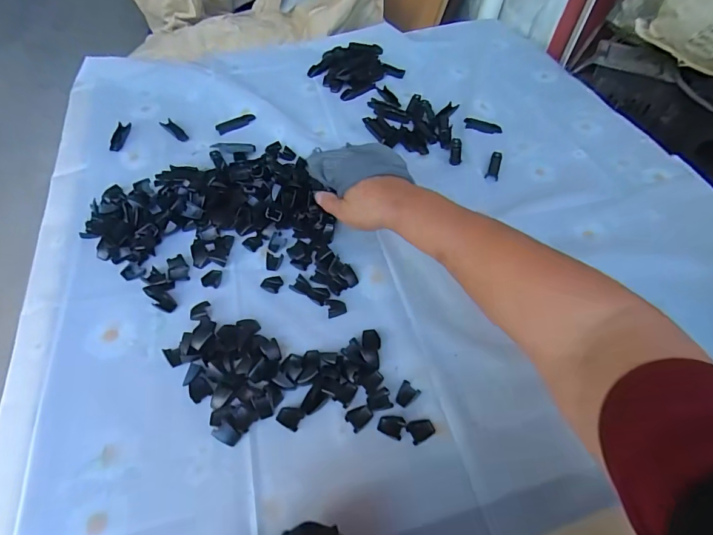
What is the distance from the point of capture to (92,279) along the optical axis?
451mm

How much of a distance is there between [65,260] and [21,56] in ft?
5.610

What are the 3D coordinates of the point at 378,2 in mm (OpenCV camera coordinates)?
(55, -661, 971)

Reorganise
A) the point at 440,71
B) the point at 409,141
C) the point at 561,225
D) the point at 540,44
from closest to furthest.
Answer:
the point at 561,225, the point at 409,141, the point at 440,71, the point at 540,44

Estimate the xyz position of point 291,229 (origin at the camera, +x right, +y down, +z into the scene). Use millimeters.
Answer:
(-83, -48, 492)

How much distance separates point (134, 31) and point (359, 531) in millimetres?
2127

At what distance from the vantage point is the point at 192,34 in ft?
3.345

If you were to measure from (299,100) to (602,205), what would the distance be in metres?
0.498

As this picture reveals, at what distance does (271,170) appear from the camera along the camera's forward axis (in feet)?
1.719

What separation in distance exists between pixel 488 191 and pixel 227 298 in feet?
1.221

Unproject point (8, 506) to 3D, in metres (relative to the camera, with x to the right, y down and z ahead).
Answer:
(-0.286, 0.196, 0.319)

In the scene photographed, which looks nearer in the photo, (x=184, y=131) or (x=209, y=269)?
(x=209, y=269)

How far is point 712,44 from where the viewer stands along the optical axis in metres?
0.593

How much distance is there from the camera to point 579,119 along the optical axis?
0.653 meters

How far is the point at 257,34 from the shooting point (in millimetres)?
1025

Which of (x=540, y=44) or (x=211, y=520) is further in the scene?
(x=540, y=44)

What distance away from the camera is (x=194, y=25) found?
105.4 centimetres

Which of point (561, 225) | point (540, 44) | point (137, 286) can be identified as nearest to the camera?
point (137, 286)

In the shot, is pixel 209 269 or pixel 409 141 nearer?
pixel 209 269

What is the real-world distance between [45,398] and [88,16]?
6.841 feet

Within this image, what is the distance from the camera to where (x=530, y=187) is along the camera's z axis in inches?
21.86

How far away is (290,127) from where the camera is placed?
624mm

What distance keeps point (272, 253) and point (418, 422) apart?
252mm
